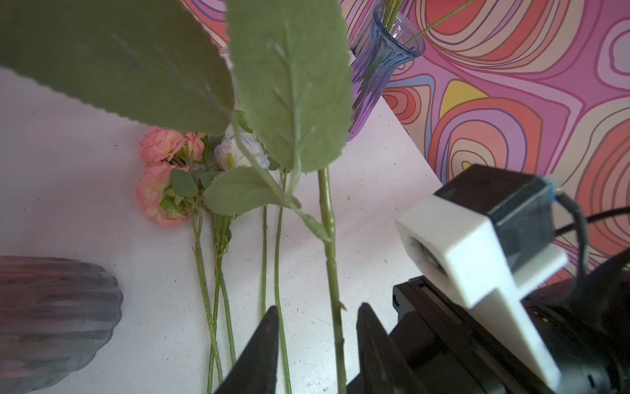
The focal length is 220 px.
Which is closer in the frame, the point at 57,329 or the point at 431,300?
the point at 431,300

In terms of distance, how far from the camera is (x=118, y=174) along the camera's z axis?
303mm

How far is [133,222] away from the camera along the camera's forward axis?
28.8 cm

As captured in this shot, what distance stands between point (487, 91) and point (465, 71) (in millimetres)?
69

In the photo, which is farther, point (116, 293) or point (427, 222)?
point (116, 293)

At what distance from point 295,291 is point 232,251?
111 mm

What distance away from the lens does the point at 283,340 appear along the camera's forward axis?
0.303m

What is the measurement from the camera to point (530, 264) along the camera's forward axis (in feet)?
0.266

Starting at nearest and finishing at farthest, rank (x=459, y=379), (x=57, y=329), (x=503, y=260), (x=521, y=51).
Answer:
(x=503, y=260) → (x=459, y=379) → (x=57, y=329) → (x=521, y=51)

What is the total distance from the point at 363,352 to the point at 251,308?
262mm

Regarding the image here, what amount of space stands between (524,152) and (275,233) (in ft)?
1.921

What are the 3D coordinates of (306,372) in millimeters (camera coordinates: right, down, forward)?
(-14, 230, 303)

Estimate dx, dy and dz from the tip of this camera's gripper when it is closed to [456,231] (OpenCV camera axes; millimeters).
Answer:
(49, -39, -18)

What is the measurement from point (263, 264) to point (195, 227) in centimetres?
10.7

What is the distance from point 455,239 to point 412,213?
0.91 inches

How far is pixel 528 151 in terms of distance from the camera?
1.646 feet

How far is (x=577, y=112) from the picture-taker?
0.429m

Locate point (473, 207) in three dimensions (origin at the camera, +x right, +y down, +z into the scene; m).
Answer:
(0.056, 0.005, 0.078)

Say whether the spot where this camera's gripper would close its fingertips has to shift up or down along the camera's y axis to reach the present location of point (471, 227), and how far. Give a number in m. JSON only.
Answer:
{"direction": "up", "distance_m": 0.040}

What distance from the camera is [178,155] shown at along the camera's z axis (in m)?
0.293

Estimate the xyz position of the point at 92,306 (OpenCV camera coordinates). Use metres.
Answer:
(-0.199, 0.093, 0.194)

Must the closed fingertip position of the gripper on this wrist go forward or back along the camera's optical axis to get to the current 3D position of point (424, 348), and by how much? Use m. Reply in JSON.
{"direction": "forward", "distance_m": 0.020}

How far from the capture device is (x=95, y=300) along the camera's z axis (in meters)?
0.199

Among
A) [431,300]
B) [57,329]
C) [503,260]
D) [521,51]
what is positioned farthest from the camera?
[521,51]

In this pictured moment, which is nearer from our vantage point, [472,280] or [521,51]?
[472,280]

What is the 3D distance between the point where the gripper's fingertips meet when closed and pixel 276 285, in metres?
0.253

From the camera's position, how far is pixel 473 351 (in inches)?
4.19
